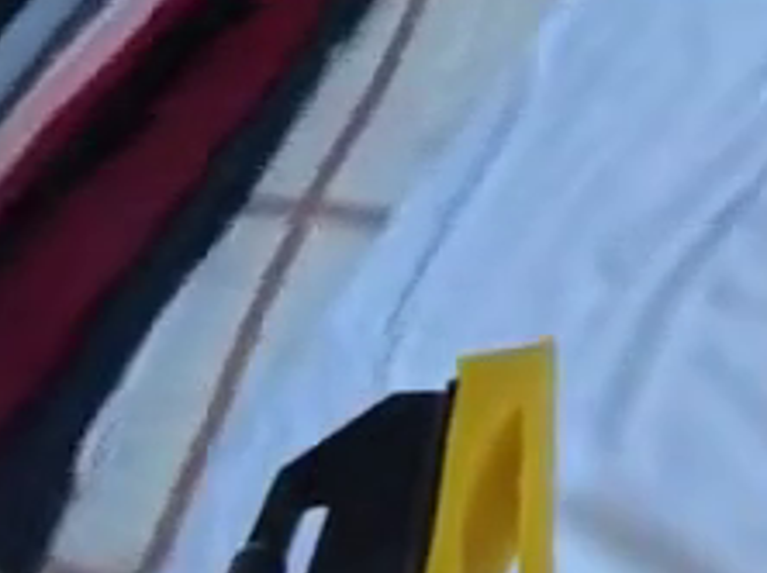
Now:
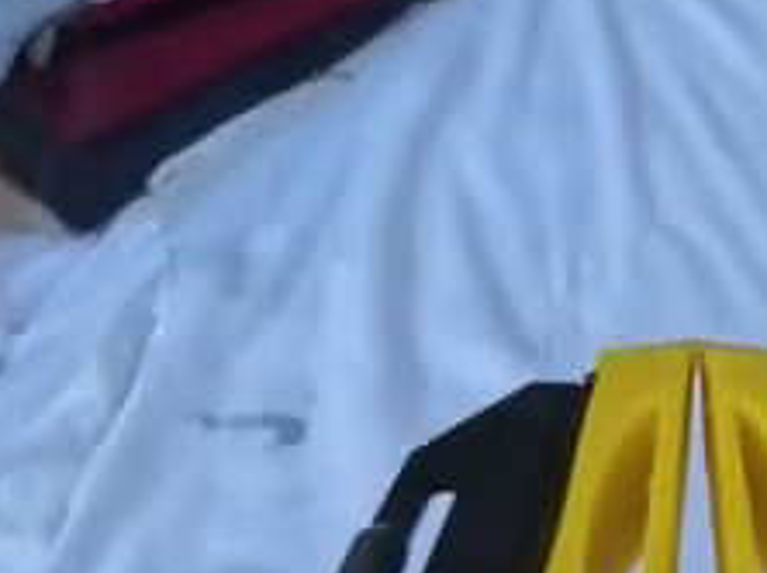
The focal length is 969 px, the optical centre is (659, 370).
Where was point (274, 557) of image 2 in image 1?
out of view
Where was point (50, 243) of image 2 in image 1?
out of view
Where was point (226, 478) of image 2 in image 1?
out of view
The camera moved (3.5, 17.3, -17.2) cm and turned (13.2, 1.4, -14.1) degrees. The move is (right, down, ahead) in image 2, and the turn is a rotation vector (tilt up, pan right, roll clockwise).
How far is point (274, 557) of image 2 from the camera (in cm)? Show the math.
Same point in image 1: out of view, so can't triangulate
Estimated depth ≈ 33.0 cm
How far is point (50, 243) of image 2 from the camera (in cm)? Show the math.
Same point in image 1: out of view, so can't triangulate
Estimated depth ≈ 48.8 cm
